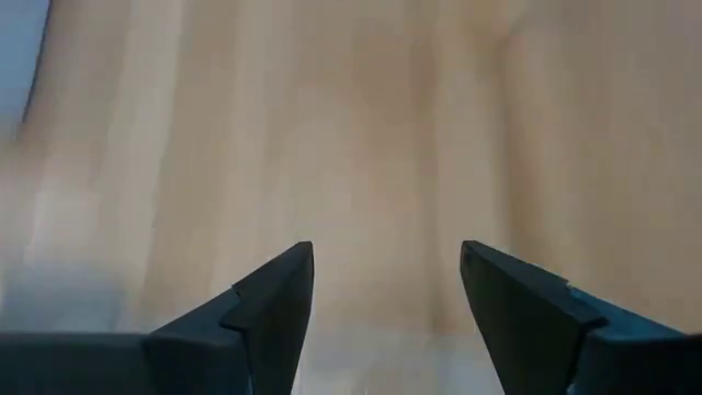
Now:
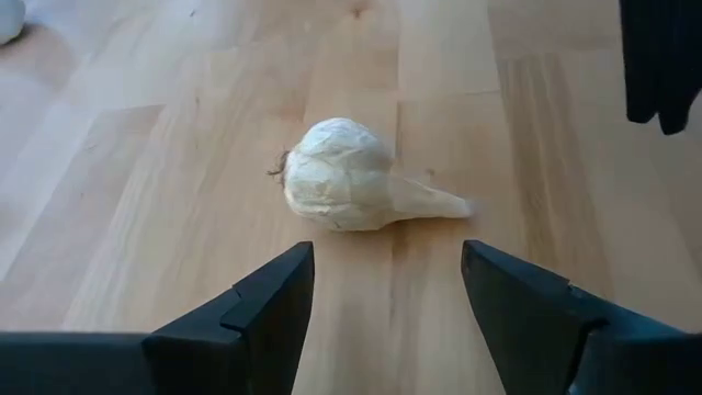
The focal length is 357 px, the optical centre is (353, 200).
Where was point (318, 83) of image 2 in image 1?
out of view
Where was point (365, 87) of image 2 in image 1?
out of view
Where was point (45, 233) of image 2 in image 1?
out of view
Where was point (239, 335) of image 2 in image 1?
on the gripper
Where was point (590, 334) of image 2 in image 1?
on the gripper
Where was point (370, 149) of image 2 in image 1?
out of view
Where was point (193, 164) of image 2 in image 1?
out of view
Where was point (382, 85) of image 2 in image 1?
out of view
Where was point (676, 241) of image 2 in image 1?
out of view
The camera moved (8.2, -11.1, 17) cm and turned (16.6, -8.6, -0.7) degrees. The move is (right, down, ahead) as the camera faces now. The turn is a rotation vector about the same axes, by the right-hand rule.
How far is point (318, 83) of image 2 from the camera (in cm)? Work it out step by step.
Match in image 1: out of view, so can't triangulate
Depth ≈ 19.0 cm
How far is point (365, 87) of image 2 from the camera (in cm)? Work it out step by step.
Match in image 1: out of view, so can't triangulate
Depth ≈ 18.1 cm
